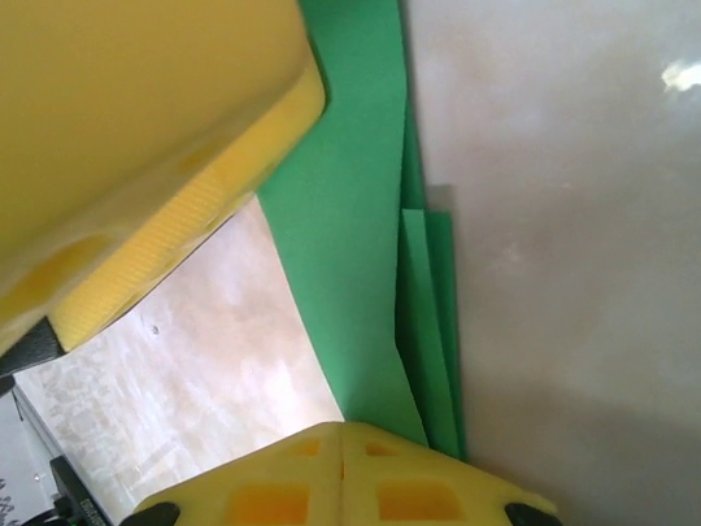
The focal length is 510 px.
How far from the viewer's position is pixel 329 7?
0.07 meters

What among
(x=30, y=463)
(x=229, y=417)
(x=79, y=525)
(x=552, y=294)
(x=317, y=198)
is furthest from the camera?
(x=30, y=463)

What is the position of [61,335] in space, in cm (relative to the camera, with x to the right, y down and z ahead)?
(-4.6, 1.2, 8.0)

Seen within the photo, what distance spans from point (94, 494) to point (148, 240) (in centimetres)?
33.1

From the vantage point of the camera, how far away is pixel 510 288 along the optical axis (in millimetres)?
64

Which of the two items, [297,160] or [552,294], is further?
[297,160]

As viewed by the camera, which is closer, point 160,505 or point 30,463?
point 160,505

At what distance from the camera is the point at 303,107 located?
2.81 inches

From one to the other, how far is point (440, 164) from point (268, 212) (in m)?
0.04

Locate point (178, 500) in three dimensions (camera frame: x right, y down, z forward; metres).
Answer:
(-0.022, 0.030, 0.064)

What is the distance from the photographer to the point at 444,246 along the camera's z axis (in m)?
0.07

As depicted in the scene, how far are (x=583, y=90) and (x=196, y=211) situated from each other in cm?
5.1

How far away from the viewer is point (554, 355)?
6.3 cm

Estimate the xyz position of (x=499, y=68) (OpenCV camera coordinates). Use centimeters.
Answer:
(1.7, -2.2, 5.7)

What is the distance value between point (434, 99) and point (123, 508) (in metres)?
0.29

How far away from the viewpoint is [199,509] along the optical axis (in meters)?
0.06

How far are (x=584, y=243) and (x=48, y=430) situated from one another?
0.47 meters

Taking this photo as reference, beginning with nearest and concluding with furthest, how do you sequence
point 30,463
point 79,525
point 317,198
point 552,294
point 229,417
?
point 552,294 → point 317,198 → point 229,417 → point 79,525 → point 30,463

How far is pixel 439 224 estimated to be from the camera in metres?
0.07

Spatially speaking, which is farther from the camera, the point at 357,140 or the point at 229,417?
the point at 229,417

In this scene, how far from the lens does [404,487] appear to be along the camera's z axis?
0.07m

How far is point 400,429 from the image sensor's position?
0.273 feet

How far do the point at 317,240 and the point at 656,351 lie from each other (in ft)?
0.17
